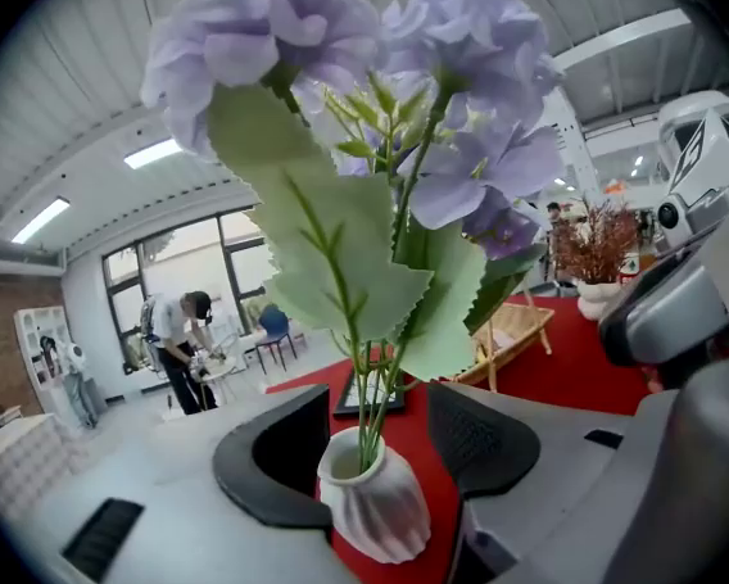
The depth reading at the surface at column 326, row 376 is 0.4m.
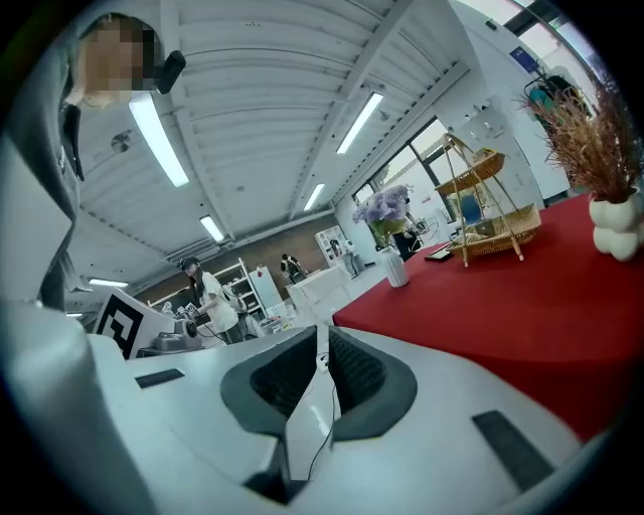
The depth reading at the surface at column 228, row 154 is 1.8m.
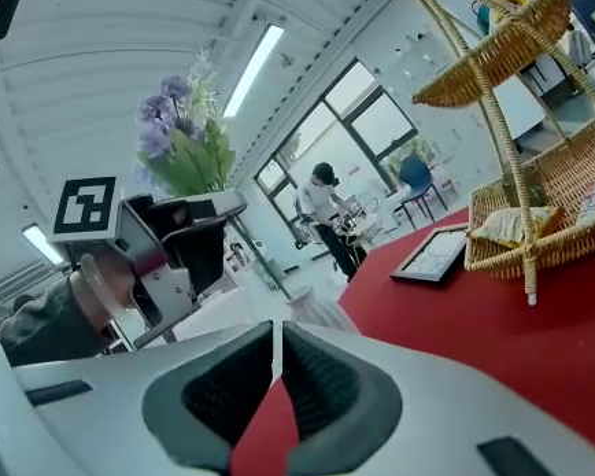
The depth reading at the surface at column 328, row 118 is 3.3m.
